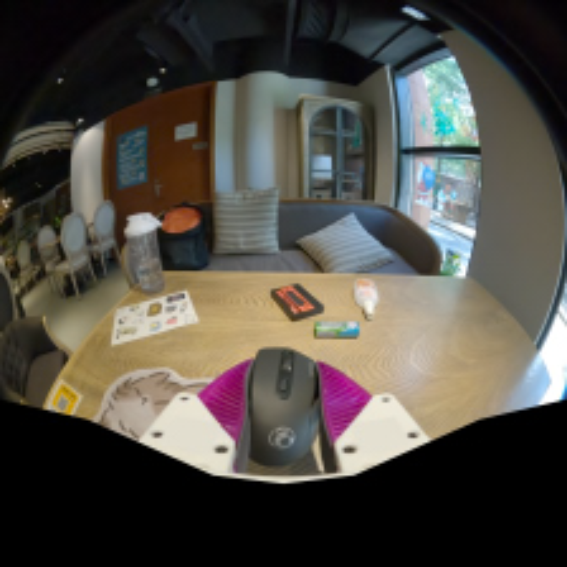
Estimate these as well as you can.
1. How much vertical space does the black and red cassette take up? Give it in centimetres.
About 1.5 centimetres
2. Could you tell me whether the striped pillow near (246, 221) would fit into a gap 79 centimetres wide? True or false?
True
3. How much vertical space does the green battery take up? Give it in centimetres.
About 2.2 centimetres
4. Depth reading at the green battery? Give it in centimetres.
About 40.8 centimetres
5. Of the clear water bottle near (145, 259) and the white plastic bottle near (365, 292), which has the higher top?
The clear water bottle
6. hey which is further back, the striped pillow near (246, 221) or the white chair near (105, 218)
The white chair
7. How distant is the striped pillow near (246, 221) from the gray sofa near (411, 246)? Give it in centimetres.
About 106.6 centimetres
